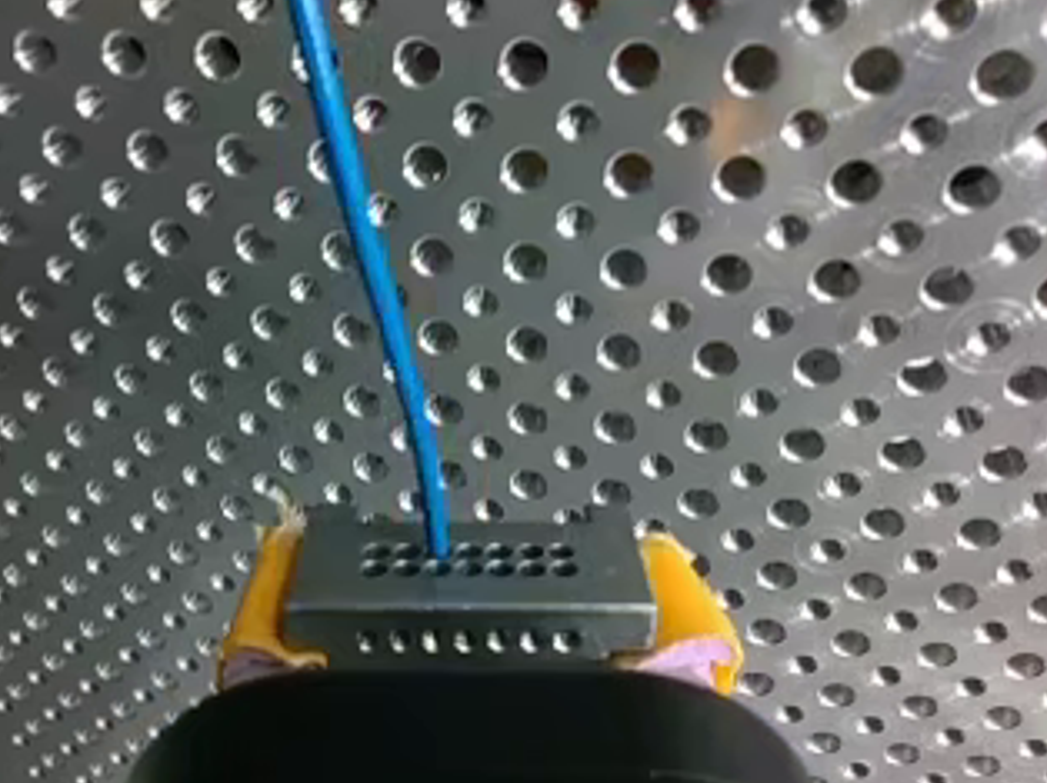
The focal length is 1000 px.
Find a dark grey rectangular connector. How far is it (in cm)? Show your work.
Pixel: (535, 598)
Endpoints: (291, 586), (648, 586)
Apparent size = 648 - 291 = 357 px
Real size: about 3.8 cm
Distance from the camera = focal length * real size / apparent size = 1000 * 3.8 / 357 = 10.6 cm
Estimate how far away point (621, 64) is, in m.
0.182
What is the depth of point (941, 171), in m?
0.179
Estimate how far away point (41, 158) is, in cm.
21.9
